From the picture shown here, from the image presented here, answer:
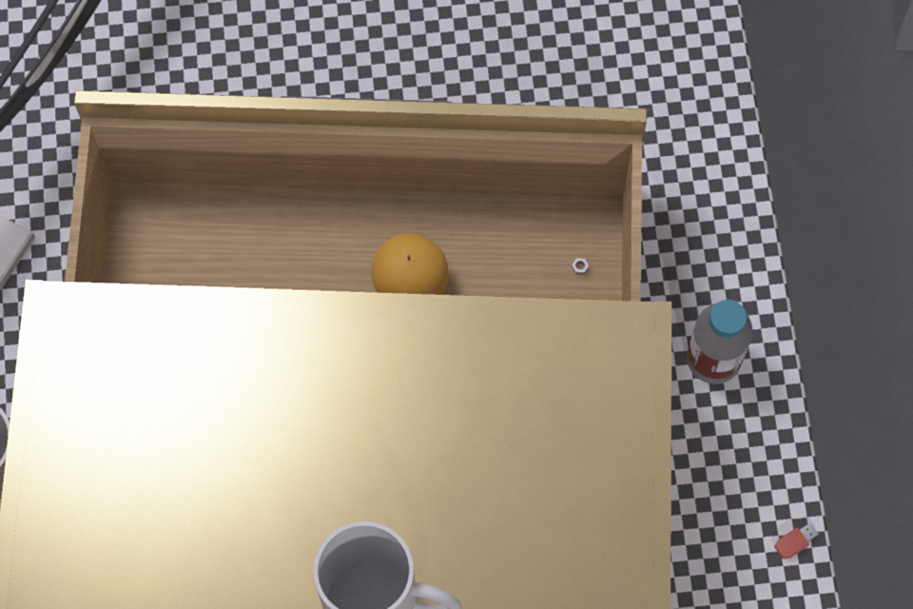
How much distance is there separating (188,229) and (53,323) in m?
0.235

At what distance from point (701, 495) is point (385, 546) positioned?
0.369 metres

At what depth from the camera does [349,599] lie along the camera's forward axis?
5.371 feet

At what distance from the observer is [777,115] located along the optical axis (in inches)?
111.92

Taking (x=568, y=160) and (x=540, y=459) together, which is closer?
(x=540, y=459)

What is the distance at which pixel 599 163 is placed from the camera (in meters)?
1.859

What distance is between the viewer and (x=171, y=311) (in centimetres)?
172.2

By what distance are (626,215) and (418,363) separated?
0.900 feet

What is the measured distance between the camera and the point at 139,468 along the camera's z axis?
167.8 centimetres

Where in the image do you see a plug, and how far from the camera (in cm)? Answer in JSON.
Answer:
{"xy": [795, 541], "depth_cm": 182.9}

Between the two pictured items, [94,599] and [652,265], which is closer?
[94,599]

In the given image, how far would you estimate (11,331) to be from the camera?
1907 mm

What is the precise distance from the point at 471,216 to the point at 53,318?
0.405 metres

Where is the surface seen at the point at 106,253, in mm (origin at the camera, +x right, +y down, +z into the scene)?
(-314, -46, 1915)

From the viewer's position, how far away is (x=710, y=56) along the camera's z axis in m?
1.996

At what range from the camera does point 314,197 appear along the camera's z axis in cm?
193.3

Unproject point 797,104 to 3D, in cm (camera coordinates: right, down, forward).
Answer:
(45.5, -26.7, 284.8)

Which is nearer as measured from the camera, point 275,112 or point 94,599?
point 94,599
